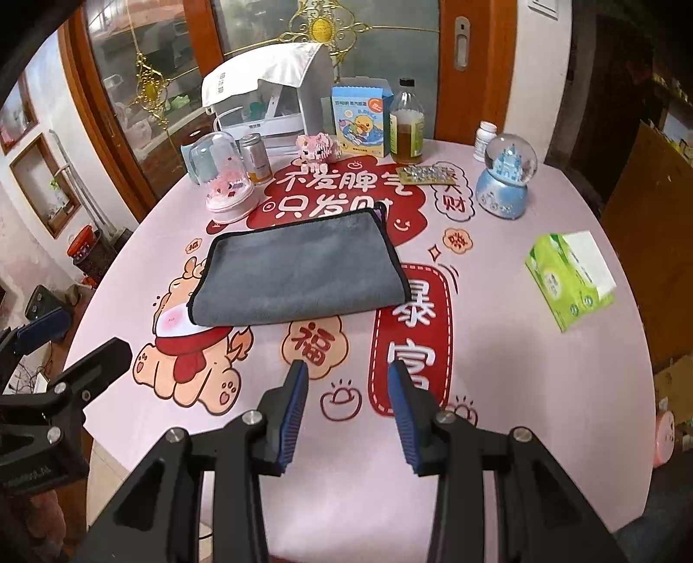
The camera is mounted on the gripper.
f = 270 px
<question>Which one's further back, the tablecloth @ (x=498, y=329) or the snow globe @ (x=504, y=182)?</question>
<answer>The snow globe is the more distant one.</answer>
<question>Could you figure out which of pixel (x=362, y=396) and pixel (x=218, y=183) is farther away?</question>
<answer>Pixel (x=218, y=183) is deeper.</answer>
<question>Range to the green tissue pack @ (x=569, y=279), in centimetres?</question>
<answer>Estimated at 25.9 centimeters.</answer>
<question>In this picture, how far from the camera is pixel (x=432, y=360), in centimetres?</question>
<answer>29.0 centimeters or so.</answer>
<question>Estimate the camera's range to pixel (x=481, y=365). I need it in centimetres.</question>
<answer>Roughly 27.9 centimeters from the viewpoint.</answer>
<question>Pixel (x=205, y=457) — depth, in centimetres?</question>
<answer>Roughly 6.4 centimeters from the viewpoint.</answer>
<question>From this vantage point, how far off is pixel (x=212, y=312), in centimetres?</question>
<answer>Maybe 32.0 centimeters.</answer>
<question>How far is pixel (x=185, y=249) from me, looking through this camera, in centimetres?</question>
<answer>It's 44.1 centimeters away.</answer>
